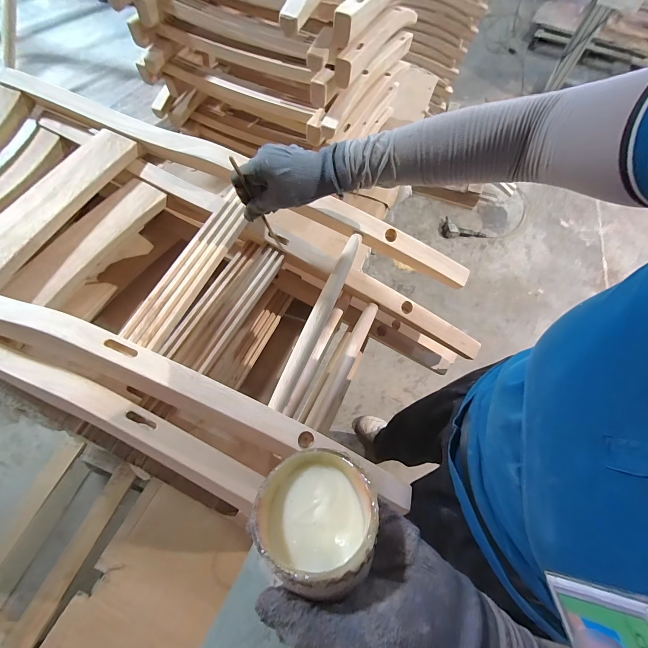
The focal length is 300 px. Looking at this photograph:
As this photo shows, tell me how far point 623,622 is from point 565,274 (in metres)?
2.058

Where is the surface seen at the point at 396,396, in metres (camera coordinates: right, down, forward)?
(0.317, 0.320, 1.311)

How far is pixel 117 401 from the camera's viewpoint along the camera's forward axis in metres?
0.361

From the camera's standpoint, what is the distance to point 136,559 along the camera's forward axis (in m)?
0.953

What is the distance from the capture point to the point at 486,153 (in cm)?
29.0

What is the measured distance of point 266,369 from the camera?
1.893 ft

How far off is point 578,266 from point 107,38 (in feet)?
8.229

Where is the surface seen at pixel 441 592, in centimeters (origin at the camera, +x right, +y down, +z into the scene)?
(7.4, 16.8, 18.7)

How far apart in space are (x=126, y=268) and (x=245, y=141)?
18.03 inches

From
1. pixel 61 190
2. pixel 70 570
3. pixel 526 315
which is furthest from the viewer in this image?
pixel 526 315

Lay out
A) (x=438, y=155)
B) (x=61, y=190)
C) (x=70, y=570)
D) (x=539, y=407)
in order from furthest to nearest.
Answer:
(x=70, y=570), (x=61, y=190), (x=438, y=155), (x=539, y=407)

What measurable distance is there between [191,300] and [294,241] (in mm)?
184

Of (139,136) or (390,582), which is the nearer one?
(390,582)

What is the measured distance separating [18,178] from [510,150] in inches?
30.95

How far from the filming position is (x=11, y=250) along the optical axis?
432 mm

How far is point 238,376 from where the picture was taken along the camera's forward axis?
0.527 meters

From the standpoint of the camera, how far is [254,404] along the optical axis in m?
0.349

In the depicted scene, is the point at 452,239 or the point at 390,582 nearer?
the point at 390,582

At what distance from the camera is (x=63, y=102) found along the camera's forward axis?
1.751 feet

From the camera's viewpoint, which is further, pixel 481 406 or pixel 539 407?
pixel 481 406

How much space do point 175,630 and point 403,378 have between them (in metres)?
1.157

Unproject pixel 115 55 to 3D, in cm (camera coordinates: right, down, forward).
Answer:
(-71.2, -91.9, 102.1)

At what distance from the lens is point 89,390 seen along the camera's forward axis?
362mm
